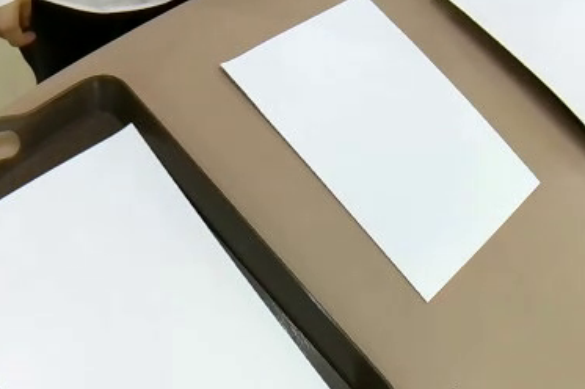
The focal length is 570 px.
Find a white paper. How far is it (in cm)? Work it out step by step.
Location: (396, 140)
Edges: (295, 26), (484, 243)
Apparent size = √((484 - 295)² + (243 - 26)²) = 288 px
Actual size ≈ 29.4 cm
Depth = focal length × actual size / apparent size = 570 × 29.4 / 288 = 58.2 cm
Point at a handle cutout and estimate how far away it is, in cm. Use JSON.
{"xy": [0, 146], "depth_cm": 43.9}
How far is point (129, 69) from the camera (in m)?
0.502
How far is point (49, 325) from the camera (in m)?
0.406
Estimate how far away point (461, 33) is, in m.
0.629
